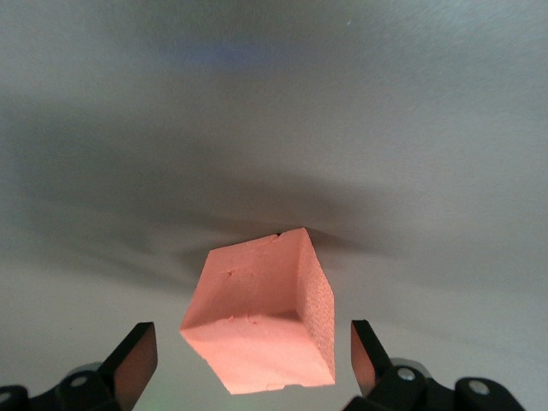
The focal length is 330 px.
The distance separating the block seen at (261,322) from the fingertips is 0.022 metres.
